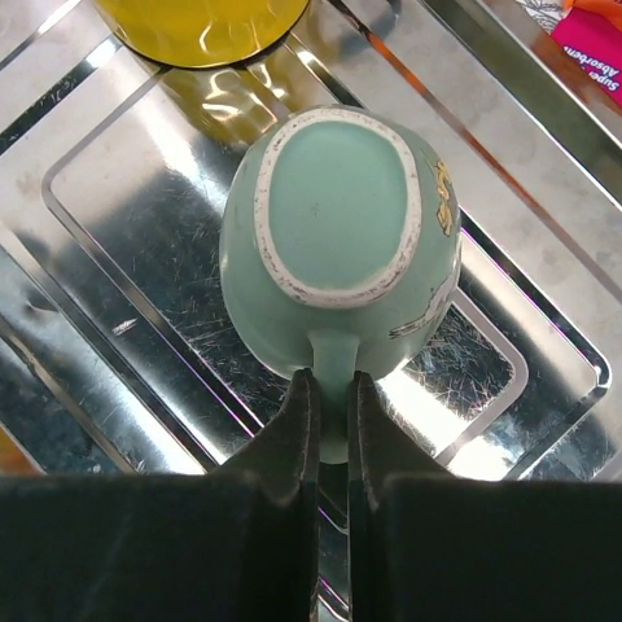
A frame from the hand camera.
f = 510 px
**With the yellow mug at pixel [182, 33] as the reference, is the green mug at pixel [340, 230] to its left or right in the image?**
Right

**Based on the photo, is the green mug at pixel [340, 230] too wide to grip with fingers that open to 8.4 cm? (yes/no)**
No

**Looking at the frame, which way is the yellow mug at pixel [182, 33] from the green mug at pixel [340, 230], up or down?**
Up

